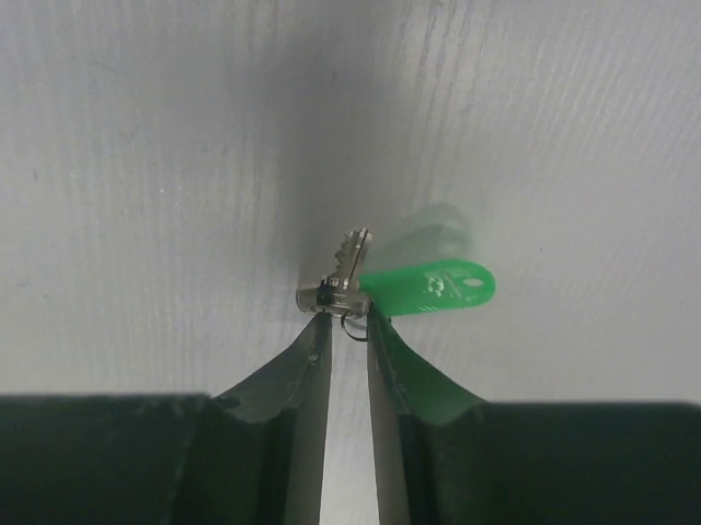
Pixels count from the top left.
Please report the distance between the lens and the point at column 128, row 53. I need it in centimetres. ~10.7 cm
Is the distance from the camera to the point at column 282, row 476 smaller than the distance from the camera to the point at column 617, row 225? Yes
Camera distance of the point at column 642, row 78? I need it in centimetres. ~11.5 cm
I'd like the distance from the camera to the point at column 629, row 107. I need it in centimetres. ~11.9 cm
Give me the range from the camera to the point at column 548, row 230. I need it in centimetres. ~13.9 cm
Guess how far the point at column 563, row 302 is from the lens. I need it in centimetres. ~15.6 cm
